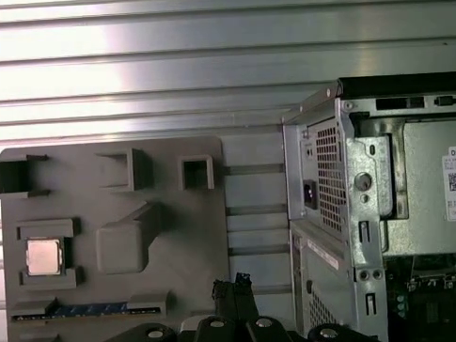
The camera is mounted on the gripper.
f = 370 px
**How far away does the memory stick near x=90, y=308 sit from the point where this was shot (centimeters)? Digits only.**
34.8

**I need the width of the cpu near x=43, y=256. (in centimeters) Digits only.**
3.3

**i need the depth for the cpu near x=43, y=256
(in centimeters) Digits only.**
34.8

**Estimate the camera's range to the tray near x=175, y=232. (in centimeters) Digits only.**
36.3

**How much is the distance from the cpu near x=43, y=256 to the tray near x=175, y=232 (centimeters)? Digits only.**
12.5

